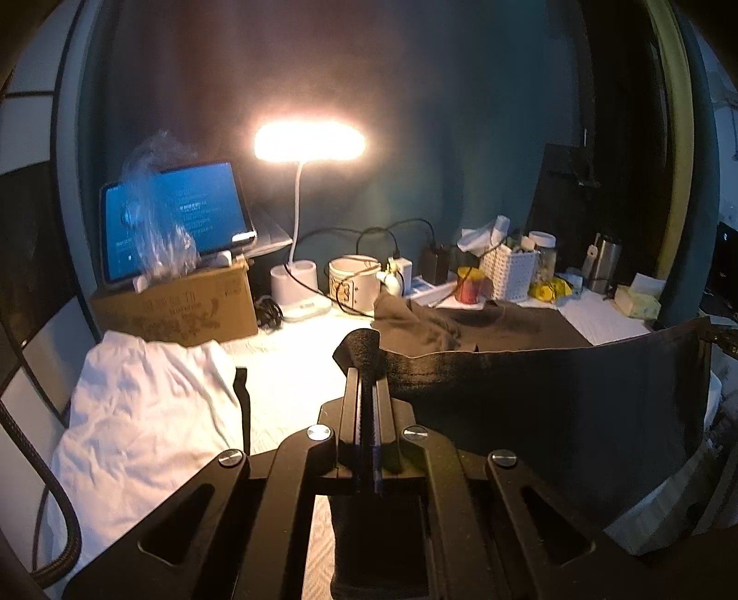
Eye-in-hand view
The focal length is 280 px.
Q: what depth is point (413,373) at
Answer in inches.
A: 5.5 inches
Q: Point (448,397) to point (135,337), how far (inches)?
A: 14.9 inches
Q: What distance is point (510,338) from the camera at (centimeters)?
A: 44.0 centimeters
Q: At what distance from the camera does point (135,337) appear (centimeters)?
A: 28.3 centimeters
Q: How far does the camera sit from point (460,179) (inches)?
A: 19.3 inches
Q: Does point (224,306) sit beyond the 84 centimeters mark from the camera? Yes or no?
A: no
